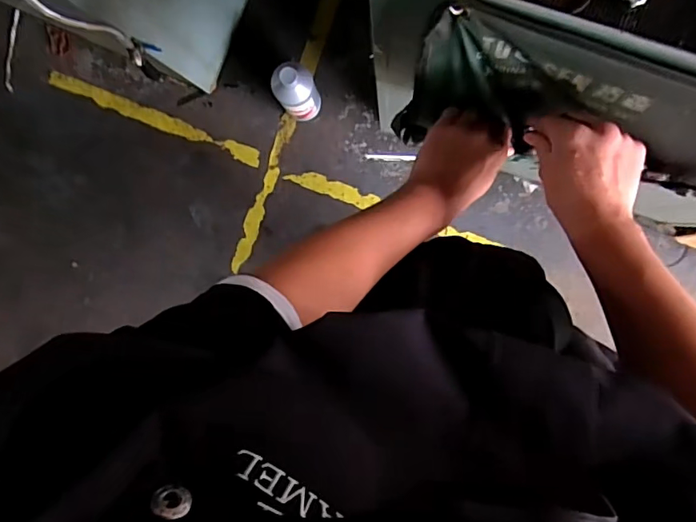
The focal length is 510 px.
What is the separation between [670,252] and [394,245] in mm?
1196

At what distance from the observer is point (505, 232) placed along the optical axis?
4.583 ft

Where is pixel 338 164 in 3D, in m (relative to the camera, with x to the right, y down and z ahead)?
(-0.026, -0.265, 1.404)

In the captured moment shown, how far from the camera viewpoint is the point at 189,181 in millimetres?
1424

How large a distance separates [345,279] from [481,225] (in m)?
1.088

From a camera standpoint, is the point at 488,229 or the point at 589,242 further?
the point at 488,229

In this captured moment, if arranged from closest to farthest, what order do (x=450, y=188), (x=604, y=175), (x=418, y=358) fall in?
(x=418, y=358) → (x=604, y=175) → (x=450, y=188)

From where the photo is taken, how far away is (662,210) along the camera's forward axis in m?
1.179

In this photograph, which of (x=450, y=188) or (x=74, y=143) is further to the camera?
(x=74, y=143)

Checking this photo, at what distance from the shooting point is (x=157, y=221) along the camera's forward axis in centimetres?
143.6

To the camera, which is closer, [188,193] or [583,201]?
[583,201]

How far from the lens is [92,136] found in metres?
1.381

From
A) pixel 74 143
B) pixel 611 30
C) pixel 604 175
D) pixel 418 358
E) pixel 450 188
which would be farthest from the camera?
pixel 74 143

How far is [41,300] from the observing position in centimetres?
164.6

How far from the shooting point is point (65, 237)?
56.08 inches

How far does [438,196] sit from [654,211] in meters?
0.923

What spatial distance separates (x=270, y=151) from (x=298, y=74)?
314 mm

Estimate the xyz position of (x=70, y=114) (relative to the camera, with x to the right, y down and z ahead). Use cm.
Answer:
(-74.3, -39.2, 135.9)

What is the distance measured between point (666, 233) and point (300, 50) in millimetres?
1069

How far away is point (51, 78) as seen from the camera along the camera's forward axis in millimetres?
1444

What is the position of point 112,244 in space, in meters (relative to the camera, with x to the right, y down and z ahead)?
(-0.667, -0.047, 1.435)

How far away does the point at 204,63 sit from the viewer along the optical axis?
115.9 cm

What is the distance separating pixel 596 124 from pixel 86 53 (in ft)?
4.722
